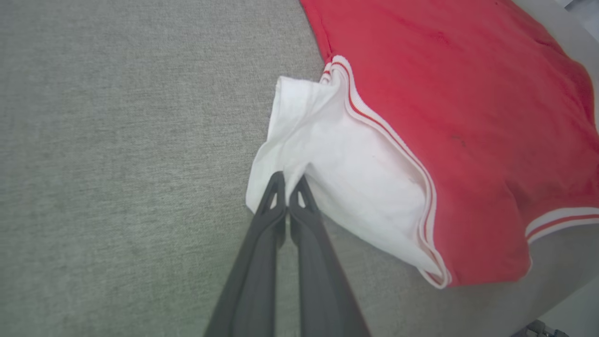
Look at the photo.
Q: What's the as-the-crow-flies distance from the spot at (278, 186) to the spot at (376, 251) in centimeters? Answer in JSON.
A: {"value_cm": 9}
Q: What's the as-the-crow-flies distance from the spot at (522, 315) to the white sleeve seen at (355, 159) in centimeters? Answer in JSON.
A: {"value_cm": 17}
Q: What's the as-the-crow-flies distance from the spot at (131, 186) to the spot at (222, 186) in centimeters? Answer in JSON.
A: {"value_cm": 5}
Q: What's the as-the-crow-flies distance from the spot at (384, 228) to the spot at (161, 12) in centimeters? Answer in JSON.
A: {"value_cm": 21}
